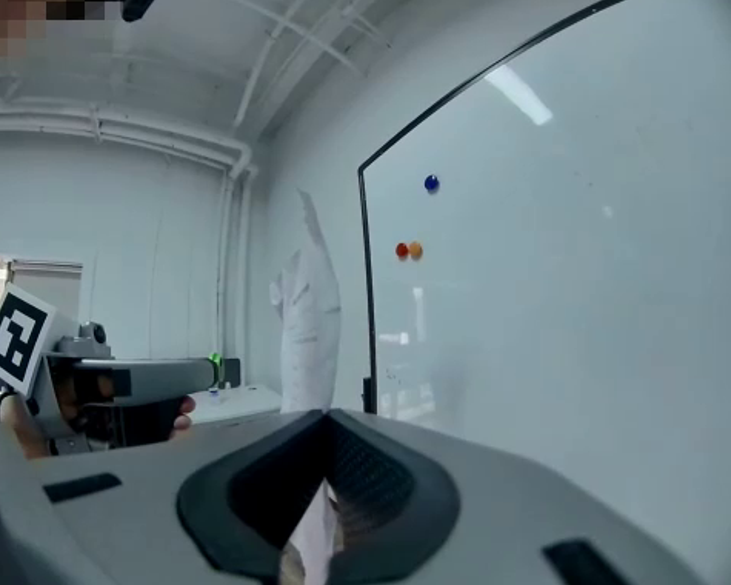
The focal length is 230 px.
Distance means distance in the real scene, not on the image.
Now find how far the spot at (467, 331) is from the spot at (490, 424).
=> 6.0 in
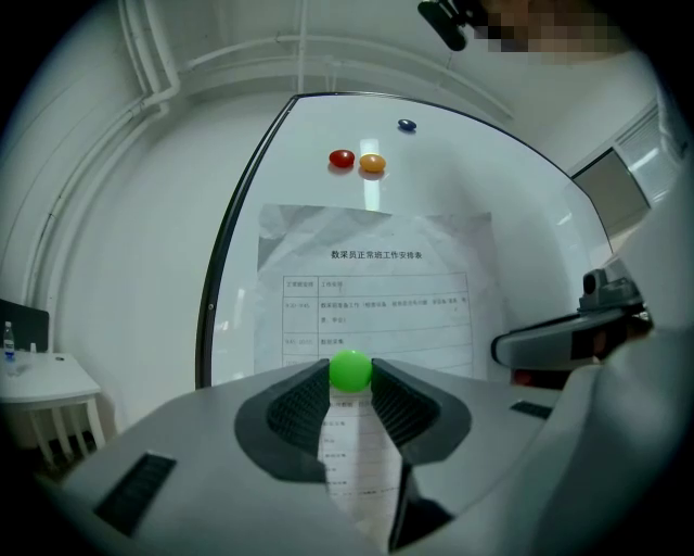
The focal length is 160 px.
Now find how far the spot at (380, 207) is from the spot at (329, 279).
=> 3.6 in
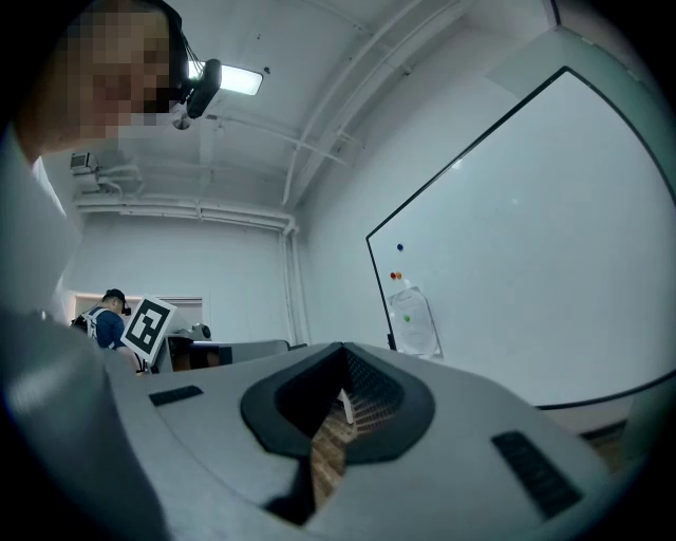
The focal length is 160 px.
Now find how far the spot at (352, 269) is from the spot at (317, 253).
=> 35.1 in
